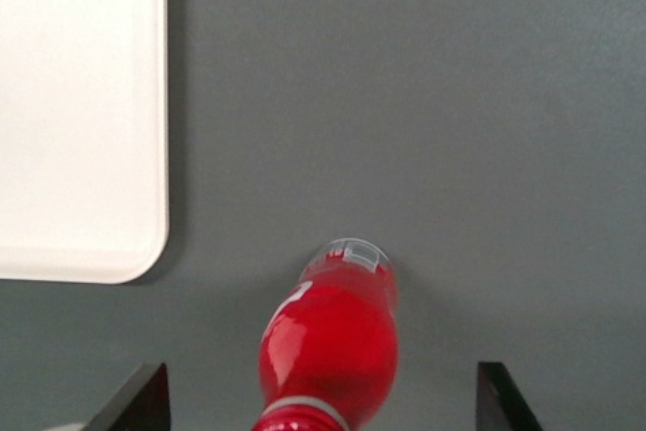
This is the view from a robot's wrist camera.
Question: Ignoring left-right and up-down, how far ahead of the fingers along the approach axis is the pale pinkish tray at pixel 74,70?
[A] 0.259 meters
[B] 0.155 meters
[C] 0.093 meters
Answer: B

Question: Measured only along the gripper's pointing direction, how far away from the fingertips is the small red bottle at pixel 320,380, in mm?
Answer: 10 millimeters

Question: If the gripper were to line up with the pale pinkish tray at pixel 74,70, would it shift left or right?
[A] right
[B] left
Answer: B

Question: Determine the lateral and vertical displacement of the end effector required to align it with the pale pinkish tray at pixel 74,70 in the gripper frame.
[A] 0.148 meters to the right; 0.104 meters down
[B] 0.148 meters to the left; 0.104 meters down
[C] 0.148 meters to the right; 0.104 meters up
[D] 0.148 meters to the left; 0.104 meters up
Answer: D

